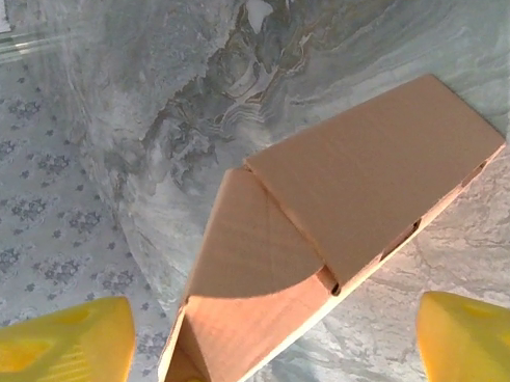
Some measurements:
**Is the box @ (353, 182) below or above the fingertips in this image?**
above

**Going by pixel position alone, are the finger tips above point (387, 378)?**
yes

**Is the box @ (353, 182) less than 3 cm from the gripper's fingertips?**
no

